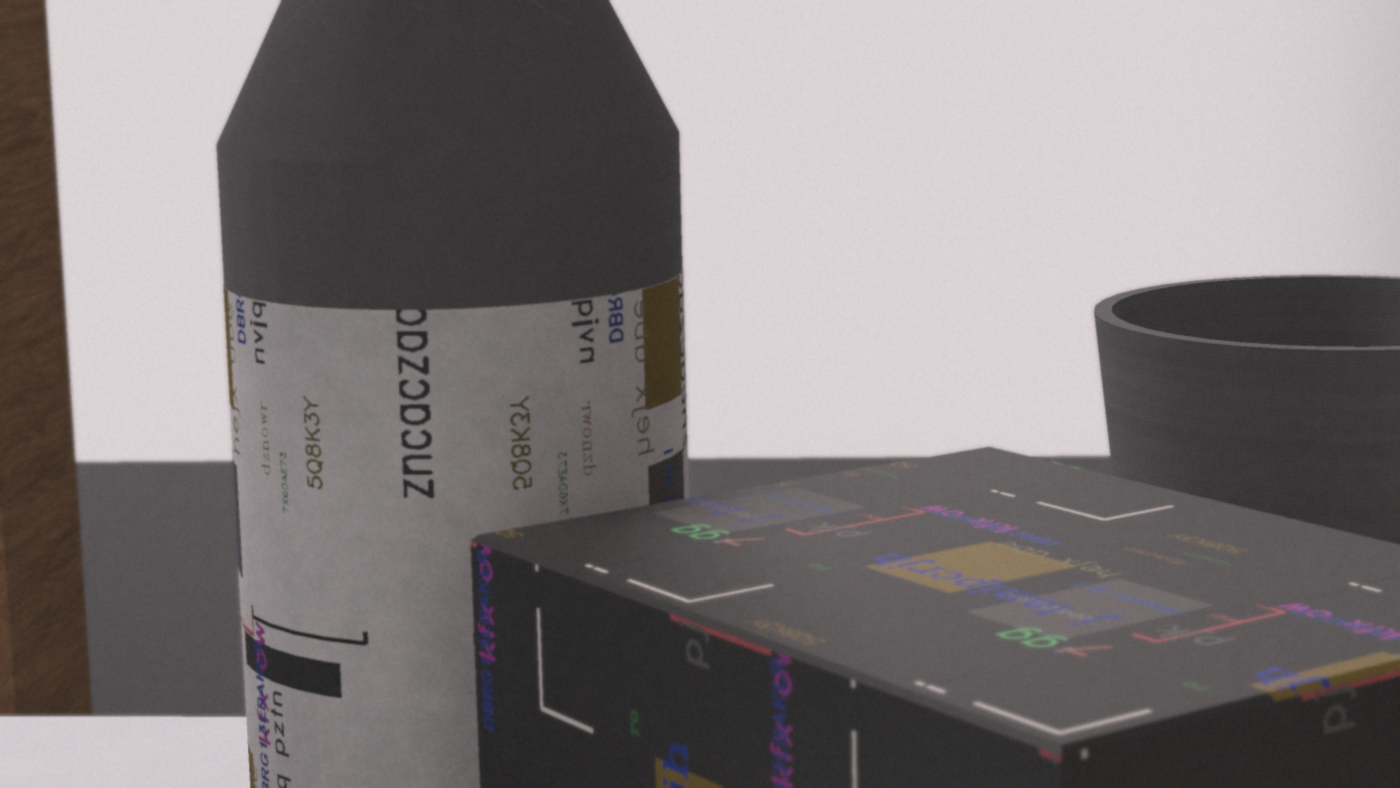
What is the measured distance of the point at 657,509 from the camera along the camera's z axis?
0.381 metres

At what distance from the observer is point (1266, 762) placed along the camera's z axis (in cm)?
29.2

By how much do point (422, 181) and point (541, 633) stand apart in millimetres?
66

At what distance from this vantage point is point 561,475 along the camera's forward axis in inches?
15.51

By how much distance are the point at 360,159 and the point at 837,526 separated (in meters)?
0.081

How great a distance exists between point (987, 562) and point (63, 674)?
9.594 feet

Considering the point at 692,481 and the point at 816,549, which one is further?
the point at 692,481

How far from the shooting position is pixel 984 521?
369mm

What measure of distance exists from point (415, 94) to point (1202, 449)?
146 millimetres

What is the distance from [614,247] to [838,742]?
0.356 feet

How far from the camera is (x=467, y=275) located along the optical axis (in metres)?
0.385

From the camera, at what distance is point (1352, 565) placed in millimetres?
343

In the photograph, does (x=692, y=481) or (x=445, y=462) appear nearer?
(x=445, y=462)

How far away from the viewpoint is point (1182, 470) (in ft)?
1.505

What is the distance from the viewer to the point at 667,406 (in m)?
0.409

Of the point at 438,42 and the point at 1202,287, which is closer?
the point at 438,42

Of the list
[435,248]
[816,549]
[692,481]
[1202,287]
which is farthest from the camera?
[692,481]

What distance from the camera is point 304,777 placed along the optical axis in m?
0.406

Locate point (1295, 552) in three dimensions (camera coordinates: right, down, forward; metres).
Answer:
(0.073, 0.019, 0.350)

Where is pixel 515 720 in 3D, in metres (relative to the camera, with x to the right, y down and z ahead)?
(-0.024, 0.042, 0.365)

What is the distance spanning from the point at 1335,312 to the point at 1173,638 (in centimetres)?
21.4

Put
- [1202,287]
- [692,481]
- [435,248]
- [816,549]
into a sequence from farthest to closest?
[692,481] > [1202,287] > [435,248] > [816,549]

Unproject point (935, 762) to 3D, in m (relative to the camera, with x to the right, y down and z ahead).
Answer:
(0.024, 0.038, 0.293)
